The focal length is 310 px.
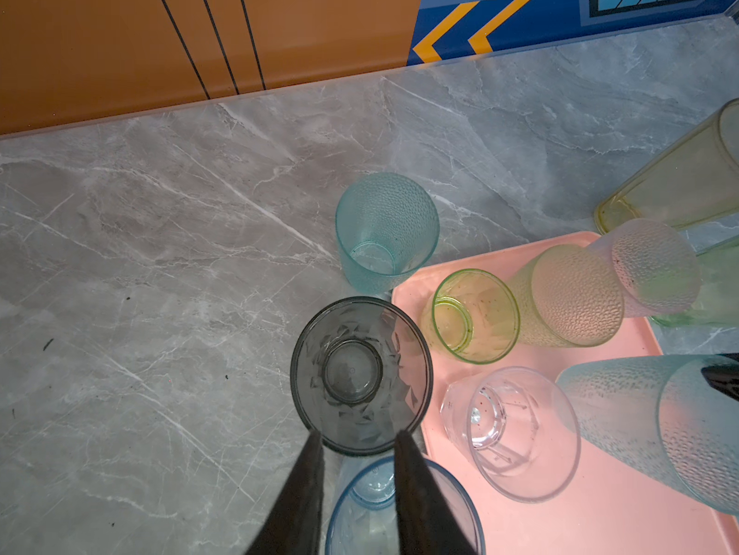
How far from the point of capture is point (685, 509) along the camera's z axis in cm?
31.0

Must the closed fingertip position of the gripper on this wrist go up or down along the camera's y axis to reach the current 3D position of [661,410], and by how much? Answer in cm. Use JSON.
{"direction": "down", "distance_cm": 2.5}

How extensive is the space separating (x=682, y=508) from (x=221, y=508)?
1.425 feet

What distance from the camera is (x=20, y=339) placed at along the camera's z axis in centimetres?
28.9

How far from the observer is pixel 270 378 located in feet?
1.00

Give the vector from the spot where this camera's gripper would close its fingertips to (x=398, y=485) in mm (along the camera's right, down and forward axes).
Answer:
(9, 0, -17)

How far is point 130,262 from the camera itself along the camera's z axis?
0.32m

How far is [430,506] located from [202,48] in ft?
1.46

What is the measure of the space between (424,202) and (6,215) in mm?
432

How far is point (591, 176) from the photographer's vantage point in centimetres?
40.2

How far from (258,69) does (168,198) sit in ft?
0.62

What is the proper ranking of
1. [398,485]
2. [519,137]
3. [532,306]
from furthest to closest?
[519,137] > [532,306] > [398,485]

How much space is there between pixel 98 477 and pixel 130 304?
144mm

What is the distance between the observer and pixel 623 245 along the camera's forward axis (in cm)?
26.3

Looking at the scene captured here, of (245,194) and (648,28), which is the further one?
(648,28)

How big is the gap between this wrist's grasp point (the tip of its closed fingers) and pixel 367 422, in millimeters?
88

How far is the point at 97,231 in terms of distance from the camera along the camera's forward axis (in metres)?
0.32

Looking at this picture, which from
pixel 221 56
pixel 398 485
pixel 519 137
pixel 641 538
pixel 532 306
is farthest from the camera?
pixel 519 137

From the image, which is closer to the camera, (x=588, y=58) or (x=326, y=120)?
(x=326, y=120)

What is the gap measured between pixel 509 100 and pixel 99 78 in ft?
1.64

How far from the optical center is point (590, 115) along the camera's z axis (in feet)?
1.40

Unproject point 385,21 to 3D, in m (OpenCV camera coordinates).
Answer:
(0.020, -0.294, 0.377)

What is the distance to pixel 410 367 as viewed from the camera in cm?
19.0

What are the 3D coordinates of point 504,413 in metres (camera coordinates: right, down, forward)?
(0.130, 0.123, 0.306)

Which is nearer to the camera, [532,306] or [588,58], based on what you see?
[532,306]

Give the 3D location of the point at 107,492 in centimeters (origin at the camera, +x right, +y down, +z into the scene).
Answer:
(-22.9, 17.5, 26.7)

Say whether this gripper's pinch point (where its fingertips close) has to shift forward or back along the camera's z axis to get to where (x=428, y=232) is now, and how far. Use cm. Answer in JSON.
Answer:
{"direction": "forward", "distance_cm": 13.8}
